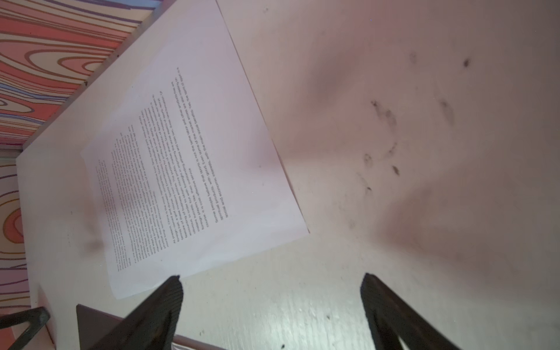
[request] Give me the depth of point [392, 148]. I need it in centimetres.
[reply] 10.7 centimetres
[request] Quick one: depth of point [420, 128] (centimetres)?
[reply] 10.1 centimetres
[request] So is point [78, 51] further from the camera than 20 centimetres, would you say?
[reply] yes
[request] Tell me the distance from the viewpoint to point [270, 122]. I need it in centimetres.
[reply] 14.4 centimetres
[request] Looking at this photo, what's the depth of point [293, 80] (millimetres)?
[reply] 134 millimetres
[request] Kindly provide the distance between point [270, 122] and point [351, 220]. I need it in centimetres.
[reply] 8.3 centimetres
